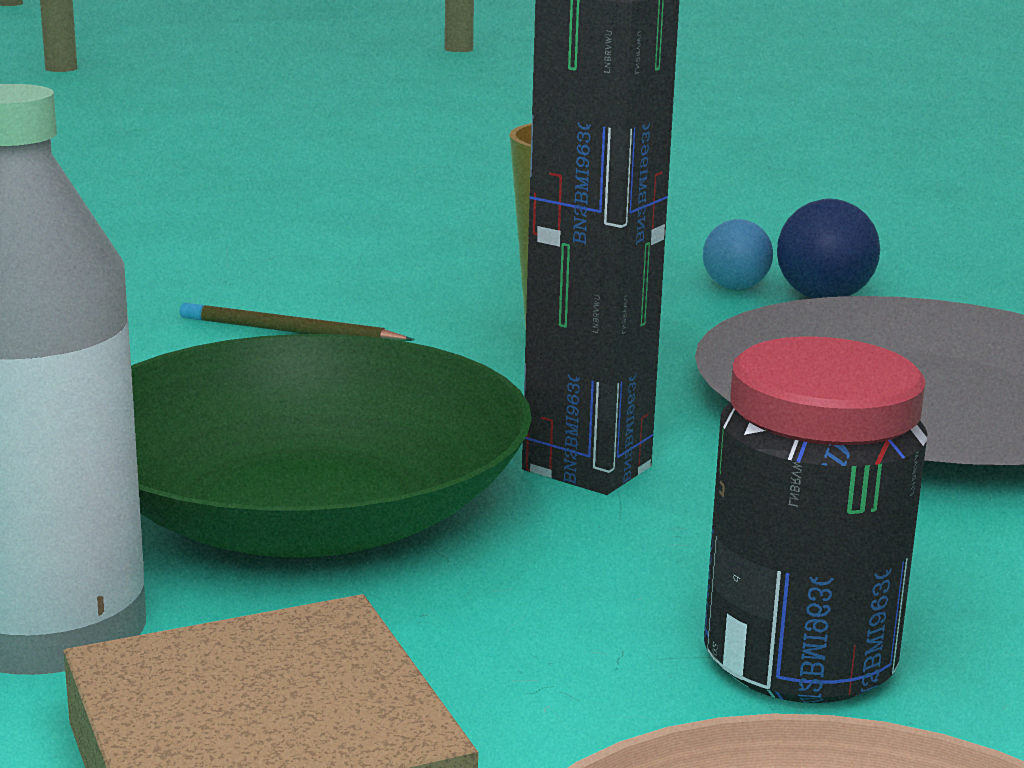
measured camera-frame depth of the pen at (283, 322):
0.871 m.
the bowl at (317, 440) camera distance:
0.727 m.
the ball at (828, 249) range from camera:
0.910 m.
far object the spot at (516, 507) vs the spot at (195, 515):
The spot at (516, 507).
